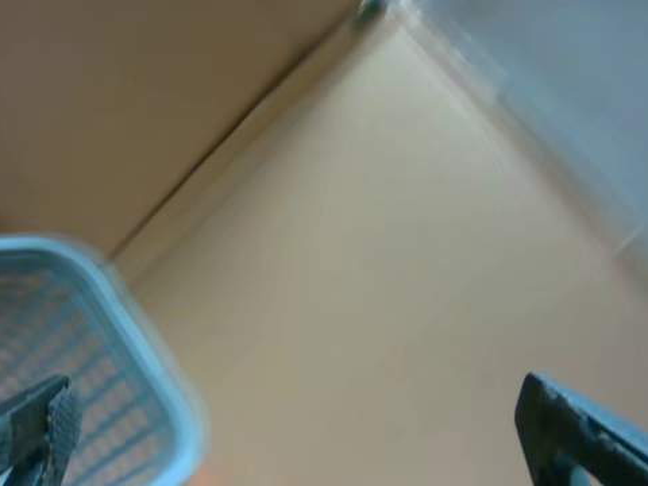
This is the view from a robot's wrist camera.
Q1. Say the depth of the point at x=54, y=83. I need it in cm.
A1. approximately 49.1 cm

Q2. Find which of the point at x=203, y=258 and the point at x=64, y=81 lies farther from the camera.
A2. the point at x=203, y=258

Q3. If I'm looking through this camera, how far away is the point at x=574, y=462? I need it in cm.
A3. approximately 8.0 cm

Q4. Checking: how far is the point at x=321, y=373 from my camera right now? I need it in cm.
A4. approximately 76.2 cm

Q5. distance from camera to the point at x=374, y=24? I need it in cm.
A5. approximately 77.5 cm

Q6. Find the distance between the point at x=263, y=335 and the camera. I need it in cm.
A6. approximately 81.1 cm

